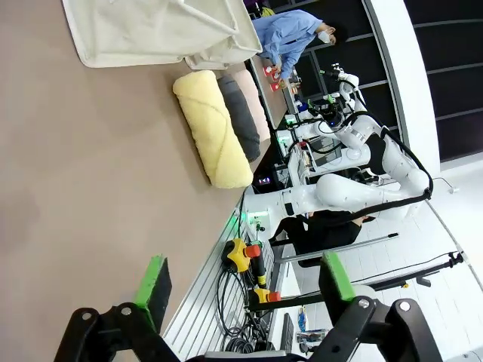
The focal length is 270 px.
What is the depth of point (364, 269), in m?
2.707
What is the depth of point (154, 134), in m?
0.383
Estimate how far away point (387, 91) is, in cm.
370.0
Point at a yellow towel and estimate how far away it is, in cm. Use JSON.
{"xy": [213, 127], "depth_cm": 45.7}
